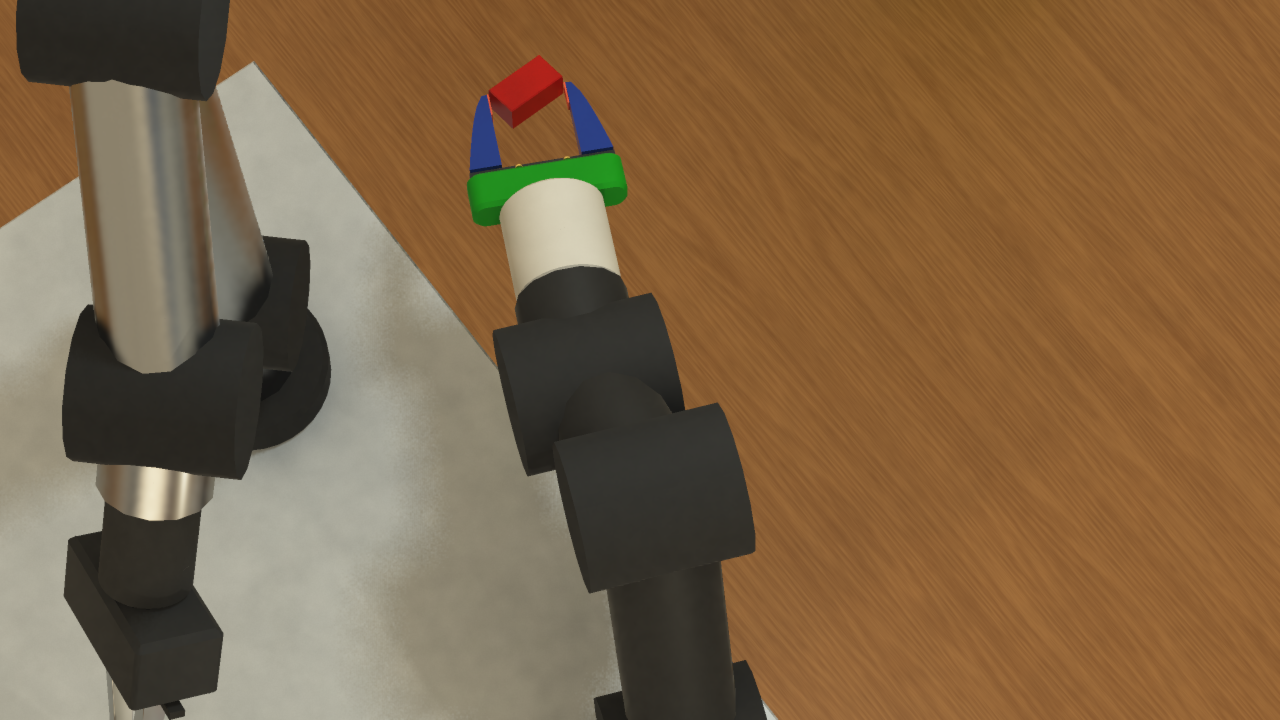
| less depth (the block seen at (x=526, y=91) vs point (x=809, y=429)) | The block seen at (x=526, y=91). |
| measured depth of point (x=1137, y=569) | 3.30 m. |
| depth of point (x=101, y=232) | 1.87 m. |
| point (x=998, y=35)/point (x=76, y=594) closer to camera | Point (x=76, y=594). |
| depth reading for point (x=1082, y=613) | 3.29 m. |
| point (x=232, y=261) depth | 2.17 m. |
